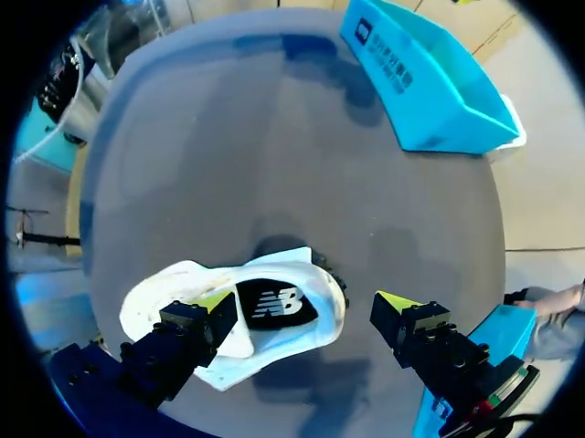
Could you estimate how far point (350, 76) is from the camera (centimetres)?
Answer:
roughly 27.4 cm
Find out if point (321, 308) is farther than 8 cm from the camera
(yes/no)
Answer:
yes
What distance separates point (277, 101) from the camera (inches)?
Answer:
roughly 9.9 in
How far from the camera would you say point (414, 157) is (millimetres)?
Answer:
roughly 270 mm
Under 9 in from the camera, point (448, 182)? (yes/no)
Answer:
no
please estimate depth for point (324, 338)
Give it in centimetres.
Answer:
roughly 12.1 cm
